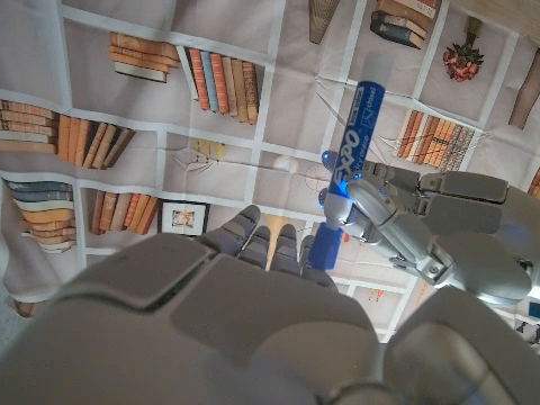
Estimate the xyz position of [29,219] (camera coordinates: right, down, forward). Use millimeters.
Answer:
(-497, 36, 621)

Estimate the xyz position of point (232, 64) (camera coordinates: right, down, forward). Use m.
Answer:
(-0.068, -0.248, 0.516)

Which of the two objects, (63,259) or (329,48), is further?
(63,259)

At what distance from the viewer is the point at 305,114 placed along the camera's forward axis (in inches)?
21.21

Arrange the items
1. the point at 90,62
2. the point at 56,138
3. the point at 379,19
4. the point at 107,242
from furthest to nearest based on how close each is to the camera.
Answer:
the point at 107,242 > the point at 56,138 > the point at 90,62 > the point at 379,19

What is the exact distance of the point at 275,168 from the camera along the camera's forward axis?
582 millimetres

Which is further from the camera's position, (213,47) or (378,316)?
(378,316)

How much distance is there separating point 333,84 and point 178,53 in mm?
301

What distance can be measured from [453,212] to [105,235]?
720mm

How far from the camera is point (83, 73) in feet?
1.75

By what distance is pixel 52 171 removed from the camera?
1.986 feet

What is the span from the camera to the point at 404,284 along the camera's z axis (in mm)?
675

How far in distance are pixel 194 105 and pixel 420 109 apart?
48.9cm

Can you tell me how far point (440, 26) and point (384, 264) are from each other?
53.1cm

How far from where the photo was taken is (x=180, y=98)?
21.34 inches

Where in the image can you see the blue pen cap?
[324, 244]

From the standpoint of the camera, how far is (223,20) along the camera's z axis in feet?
1.61

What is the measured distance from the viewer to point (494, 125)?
0.53 m
